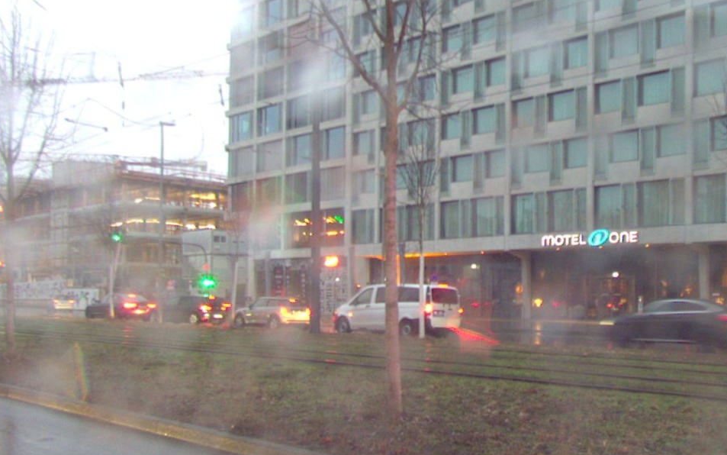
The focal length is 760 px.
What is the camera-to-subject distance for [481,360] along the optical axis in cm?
1424

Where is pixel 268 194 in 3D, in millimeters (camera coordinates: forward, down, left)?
(67559, -2726, 7962)

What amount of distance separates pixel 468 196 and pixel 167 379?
38338mm

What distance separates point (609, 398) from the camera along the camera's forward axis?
8621 mm

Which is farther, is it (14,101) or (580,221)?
(580,221)

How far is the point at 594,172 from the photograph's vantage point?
41399 mm

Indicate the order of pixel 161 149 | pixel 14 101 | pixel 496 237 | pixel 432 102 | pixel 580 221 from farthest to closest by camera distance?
pixel 496 237 > pixel 580 221 > pixel 161 149 > pixel 14 101 > pixel 432 102

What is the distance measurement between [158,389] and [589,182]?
115ft

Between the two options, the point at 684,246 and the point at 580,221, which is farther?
the point at 580,221

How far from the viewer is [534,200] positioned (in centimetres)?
4434

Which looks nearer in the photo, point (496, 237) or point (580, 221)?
point (580, 221)

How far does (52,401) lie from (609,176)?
1411 inches

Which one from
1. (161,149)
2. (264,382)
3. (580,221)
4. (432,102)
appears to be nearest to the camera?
(432,102)

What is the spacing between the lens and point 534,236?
145 ft

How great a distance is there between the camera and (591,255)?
4371cm

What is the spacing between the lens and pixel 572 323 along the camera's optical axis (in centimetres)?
4420

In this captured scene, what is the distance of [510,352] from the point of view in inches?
668

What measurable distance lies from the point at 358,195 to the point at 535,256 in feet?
48.7

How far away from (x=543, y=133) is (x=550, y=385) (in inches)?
1413

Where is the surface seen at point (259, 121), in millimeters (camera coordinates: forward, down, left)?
(69484, -9066, 8953)

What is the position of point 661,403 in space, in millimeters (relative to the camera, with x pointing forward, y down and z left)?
(8205, 1923, -3380)

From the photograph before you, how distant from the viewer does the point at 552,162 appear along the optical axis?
4367cm

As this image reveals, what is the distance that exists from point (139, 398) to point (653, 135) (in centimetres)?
3515
